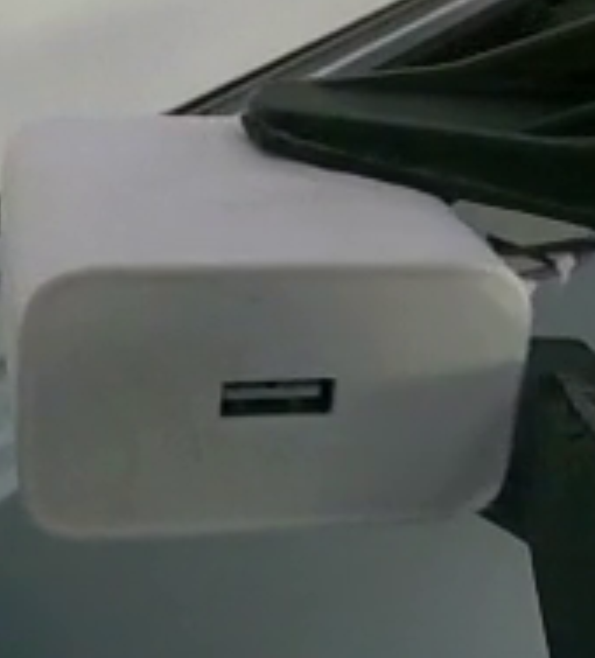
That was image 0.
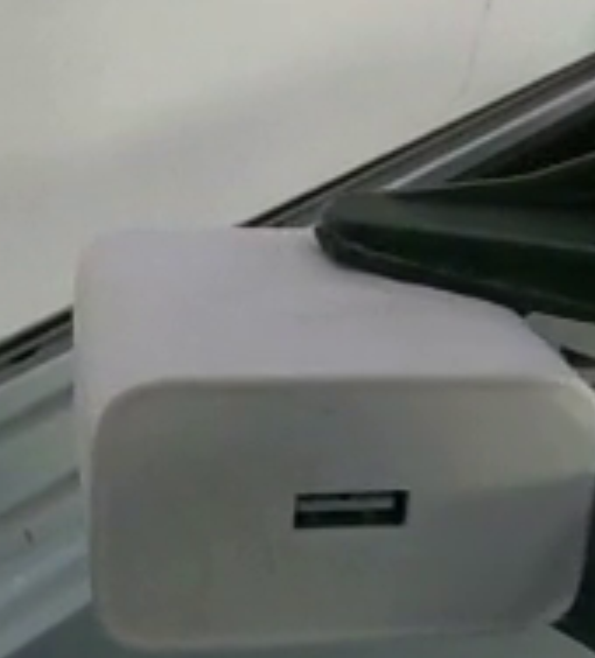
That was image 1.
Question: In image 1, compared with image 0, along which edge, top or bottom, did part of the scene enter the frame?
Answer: Top

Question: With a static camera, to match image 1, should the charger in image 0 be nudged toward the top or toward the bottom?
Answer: Toward the bottom

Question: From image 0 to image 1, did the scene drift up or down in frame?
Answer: Down

